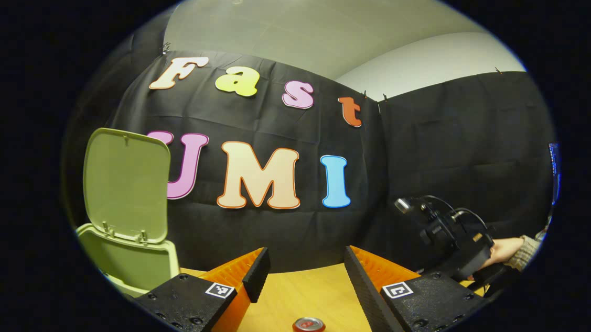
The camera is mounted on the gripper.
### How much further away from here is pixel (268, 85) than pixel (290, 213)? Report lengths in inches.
about 5.1 inches

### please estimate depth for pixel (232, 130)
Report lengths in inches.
about 25.4 inches

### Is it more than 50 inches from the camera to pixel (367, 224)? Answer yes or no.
no

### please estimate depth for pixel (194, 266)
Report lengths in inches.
about 17.5 inches

